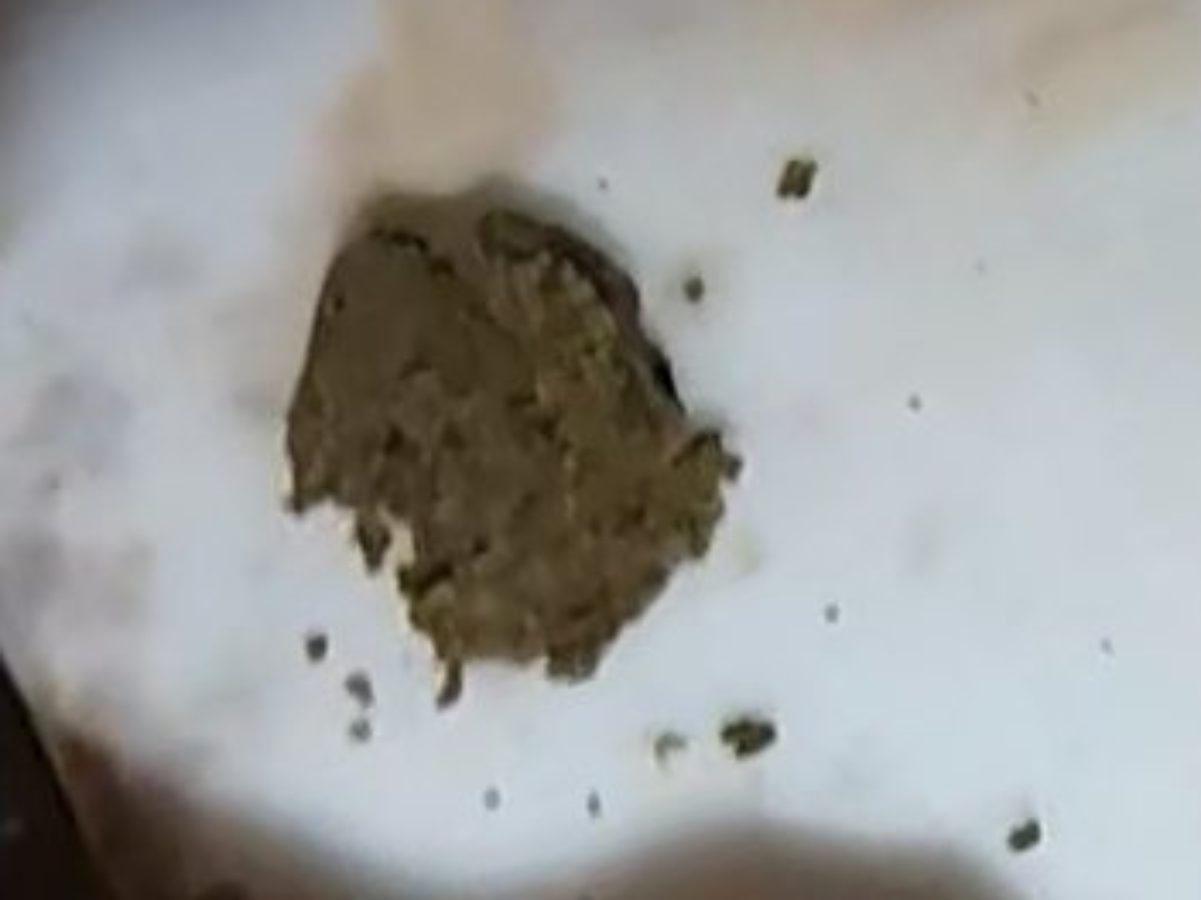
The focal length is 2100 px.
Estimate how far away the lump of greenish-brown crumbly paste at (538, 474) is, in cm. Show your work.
Opposite edges: (448, 196), (448, 693)
True size ≈ 10.7 cm
Size in the image = 693 − 196 = 497 px
Depth = focal length × true size / size in the image = 2100 × 10.7 / 497 = 45.2 cm
